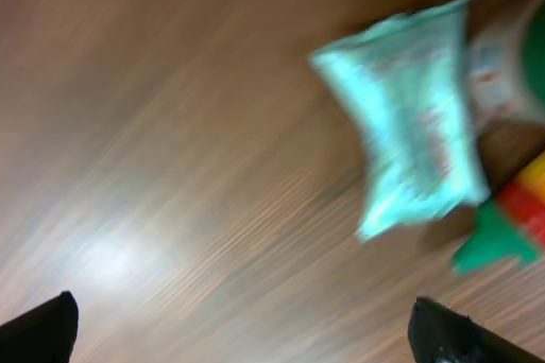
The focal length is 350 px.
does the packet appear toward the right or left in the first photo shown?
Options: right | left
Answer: right
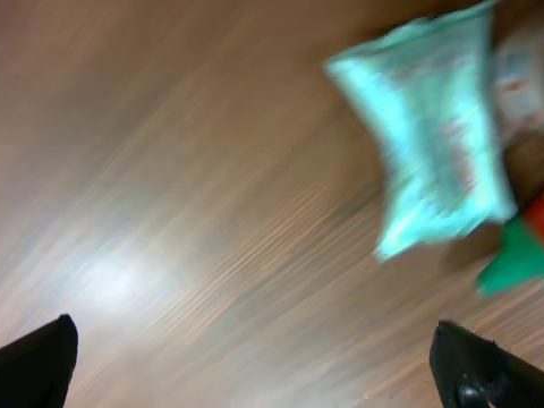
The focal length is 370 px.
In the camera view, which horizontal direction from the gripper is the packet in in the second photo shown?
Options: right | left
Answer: right
